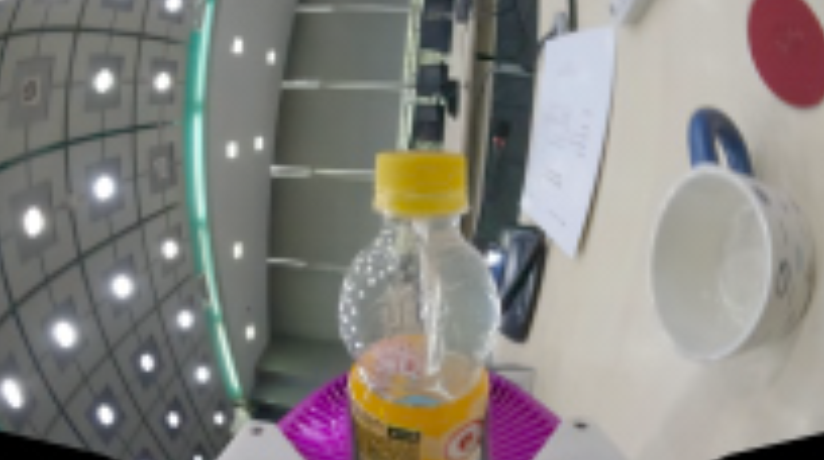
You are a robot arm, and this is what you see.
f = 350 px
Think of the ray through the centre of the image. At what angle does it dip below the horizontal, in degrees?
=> 1 deg
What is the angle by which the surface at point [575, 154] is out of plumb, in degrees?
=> 87 deg
